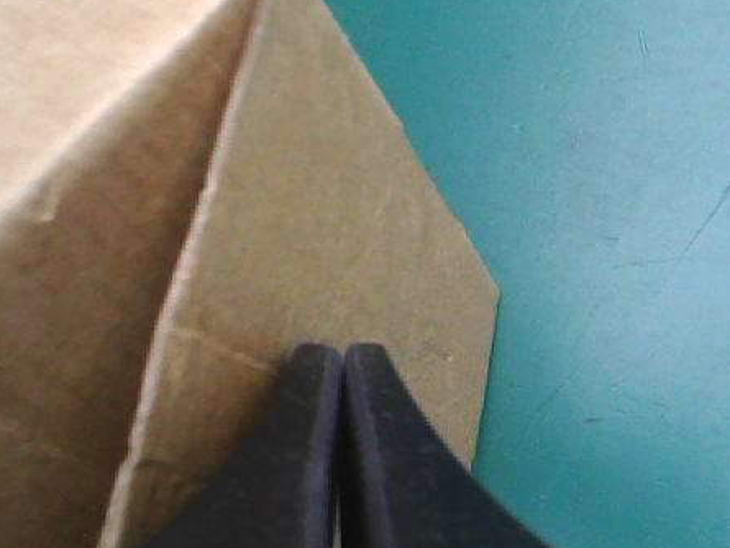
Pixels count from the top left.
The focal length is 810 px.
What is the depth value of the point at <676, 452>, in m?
~0.243m.

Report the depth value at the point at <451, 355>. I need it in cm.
~22.0cm.

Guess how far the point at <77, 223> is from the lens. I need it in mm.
~83mm.

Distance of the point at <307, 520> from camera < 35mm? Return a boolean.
False

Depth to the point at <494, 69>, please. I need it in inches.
~11.1in.

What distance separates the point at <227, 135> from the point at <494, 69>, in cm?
~20.3cm.

